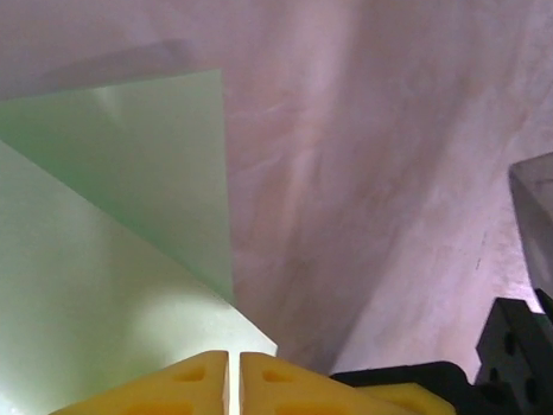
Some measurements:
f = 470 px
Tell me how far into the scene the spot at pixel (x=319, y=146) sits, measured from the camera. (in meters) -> It's about 0.130 m away.
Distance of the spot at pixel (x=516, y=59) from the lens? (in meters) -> It's about 0.232 m away.
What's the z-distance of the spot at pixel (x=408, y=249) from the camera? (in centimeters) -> About 19.0 cm from the camera.
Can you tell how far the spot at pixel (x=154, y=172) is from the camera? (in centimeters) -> Estimated at 9.2 cm.
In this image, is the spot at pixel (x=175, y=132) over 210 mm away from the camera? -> no
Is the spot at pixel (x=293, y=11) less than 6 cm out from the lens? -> no
